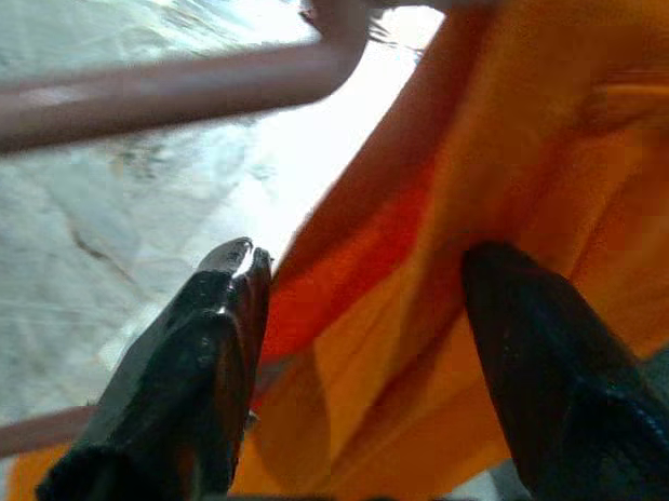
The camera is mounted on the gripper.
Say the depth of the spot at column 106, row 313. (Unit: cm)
The depth is 80.5 centimetres.
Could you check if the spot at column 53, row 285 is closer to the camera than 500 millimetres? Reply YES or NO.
NO
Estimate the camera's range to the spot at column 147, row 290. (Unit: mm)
859 millimetres from the camera.
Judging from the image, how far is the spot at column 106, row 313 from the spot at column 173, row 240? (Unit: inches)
It's about 8.5 inches.
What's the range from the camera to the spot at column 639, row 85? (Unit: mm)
Approximately 76 millimetres.
